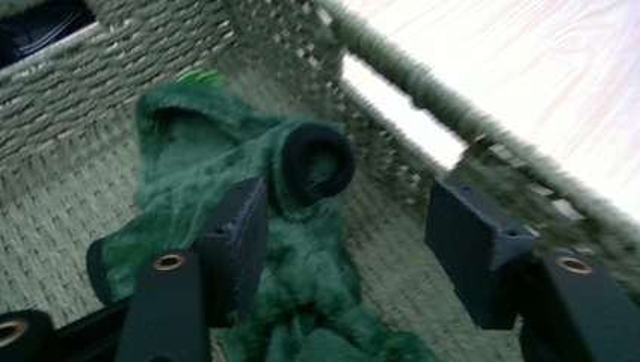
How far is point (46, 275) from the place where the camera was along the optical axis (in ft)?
0.718

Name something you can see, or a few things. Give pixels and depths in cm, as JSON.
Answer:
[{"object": "green plush garment", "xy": [249, 157], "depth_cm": 18.4}]

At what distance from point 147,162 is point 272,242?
129 mm

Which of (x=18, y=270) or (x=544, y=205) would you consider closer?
(x=544, y=205)

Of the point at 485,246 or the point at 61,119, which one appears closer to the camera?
the point at 485,246

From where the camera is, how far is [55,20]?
131.2 cm

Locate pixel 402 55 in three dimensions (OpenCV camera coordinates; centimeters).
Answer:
(3.4, -5.3, 13.6)

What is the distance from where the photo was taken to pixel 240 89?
0.279 m

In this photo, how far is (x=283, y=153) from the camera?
160 mm

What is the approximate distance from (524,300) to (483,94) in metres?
0.245

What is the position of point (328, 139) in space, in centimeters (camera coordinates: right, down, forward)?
(0.4, -2.1, 16.4)

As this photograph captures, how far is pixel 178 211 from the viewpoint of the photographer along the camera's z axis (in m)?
0.187

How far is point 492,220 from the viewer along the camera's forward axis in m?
0.074

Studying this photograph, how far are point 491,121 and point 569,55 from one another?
0.811ft

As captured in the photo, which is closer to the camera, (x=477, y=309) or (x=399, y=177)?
(x=477, y=309)

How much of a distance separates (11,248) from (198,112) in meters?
0.163

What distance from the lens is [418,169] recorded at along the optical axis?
0.592 feet

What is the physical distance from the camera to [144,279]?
2.43 inches
